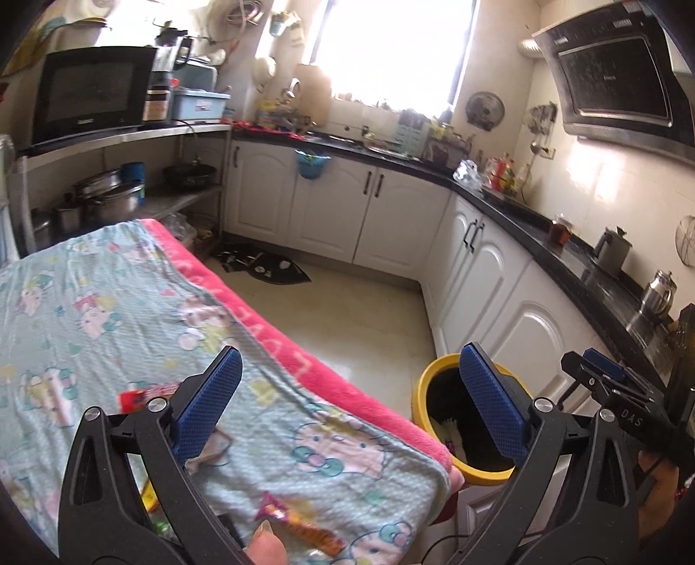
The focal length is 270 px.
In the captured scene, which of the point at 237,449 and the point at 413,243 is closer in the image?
the point at 237,449

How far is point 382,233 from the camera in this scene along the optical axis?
1470 mm

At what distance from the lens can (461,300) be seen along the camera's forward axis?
972 millimetres

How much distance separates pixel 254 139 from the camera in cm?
125.6

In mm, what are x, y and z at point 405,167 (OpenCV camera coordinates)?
(300, -557, 1277)

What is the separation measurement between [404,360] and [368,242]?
0.689 meters

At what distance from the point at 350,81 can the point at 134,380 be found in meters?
2.040

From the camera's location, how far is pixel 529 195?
134.7 cm

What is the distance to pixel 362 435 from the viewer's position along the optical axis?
0.833 feet

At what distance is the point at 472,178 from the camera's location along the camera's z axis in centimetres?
128.9

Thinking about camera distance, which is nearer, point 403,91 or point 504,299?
point 504,299

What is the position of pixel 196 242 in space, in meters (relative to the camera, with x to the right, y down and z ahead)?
(-0.765, -0.174, 1.205)

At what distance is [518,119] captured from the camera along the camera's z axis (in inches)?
56.32

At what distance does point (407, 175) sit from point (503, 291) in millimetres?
839

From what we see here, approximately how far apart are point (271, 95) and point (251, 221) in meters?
0.968

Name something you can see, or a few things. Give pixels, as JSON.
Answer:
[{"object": "blanket-covered table", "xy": [109, 313]}]

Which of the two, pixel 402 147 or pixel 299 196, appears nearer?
pixel 299 196

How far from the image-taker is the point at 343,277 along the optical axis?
1613 mm
